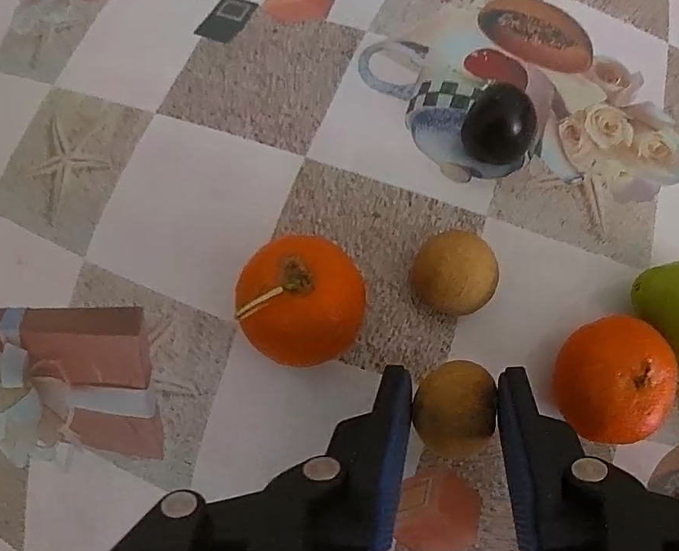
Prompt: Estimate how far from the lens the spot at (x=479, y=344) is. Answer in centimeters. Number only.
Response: 14.5

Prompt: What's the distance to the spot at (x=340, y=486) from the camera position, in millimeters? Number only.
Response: 77

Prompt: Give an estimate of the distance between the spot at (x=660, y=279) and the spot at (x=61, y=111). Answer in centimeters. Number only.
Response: 24.1

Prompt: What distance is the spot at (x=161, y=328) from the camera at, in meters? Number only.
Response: 0.151

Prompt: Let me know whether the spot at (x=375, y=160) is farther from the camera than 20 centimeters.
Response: No.

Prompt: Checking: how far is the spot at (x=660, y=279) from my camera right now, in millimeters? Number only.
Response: 122

